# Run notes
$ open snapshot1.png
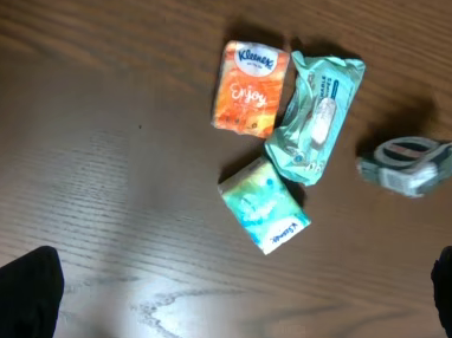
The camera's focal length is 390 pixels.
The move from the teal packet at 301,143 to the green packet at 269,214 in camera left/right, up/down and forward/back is 3cm to the left, 6cm down and 1cm forward.
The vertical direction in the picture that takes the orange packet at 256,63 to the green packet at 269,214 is down.
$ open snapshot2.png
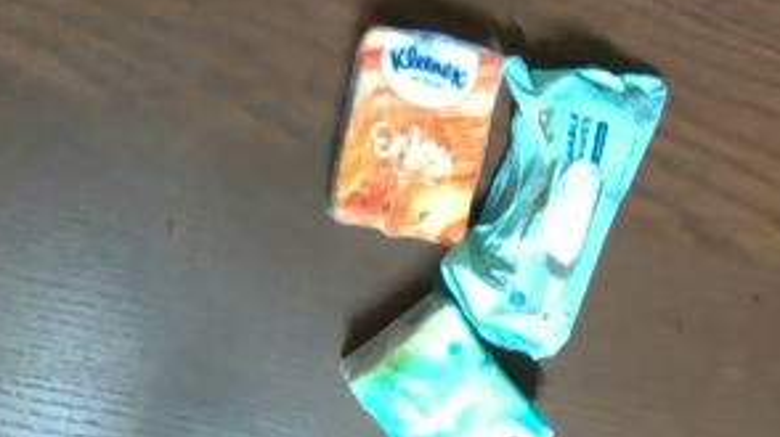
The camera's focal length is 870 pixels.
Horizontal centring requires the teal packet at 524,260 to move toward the left.
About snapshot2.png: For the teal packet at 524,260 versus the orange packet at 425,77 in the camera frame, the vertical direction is down.
